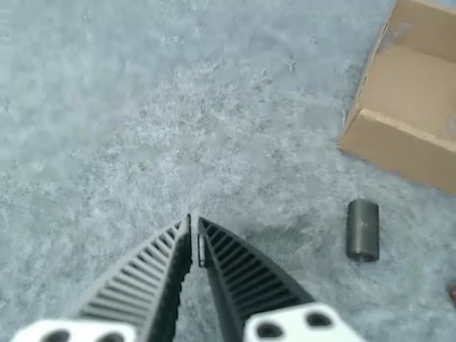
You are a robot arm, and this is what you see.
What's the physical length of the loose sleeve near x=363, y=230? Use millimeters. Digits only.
37
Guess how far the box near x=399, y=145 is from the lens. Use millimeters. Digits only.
210
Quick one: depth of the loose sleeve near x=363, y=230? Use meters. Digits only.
0.188
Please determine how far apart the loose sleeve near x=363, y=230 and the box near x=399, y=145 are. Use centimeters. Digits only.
6.5
